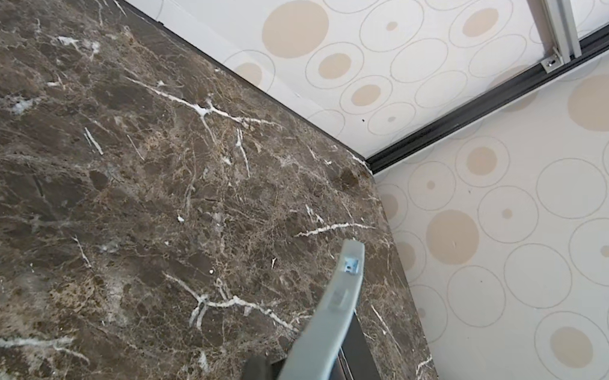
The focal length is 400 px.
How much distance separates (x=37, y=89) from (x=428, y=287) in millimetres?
762

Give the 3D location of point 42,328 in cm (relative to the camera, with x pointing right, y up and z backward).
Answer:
(-17.0, -8.3, -26.3)

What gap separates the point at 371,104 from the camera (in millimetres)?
799

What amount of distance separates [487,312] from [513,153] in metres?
0.291

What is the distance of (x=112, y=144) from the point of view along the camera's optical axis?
0.361 meters

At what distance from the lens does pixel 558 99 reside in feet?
2.582

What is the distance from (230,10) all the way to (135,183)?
294 millimetres

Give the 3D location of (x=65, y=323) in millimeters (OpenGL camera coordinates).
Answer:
(-162, -83, -275)

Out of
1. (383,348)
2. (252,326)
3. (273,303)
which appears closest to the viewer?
(252,326)

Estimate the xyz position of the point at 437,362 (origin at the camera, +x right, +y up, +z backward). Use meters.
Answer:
(0.252, -0.305, -0.819)

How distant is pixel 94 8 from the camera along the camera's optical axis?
40.6cm

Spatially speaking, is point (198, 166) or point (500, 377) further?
point (500, 377)

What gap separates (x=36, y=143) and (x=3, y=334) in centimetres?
13.2

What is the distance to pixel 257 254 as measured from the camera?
46.6cm

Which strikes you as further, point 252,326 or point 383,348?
point 383,348

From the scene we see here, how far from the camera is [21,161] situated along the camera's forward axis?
28.9cm

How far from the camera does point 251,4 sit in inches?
21.34

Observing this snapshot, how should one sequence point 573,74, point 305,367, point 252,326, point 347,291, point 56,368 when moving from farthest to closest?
point 573,74, point 252,326, point 56,368, point 347,291, point 305,367

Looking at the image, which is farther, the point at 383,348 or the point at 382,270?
the point at 382,270

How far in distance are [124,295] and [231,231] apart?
14.8cm

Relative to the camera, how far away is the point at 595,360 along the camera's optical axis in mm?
682

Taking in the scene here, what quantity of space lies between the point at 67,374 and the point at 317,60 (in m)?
0.536

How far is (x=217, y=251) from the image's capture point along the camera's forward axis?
41.9 cm
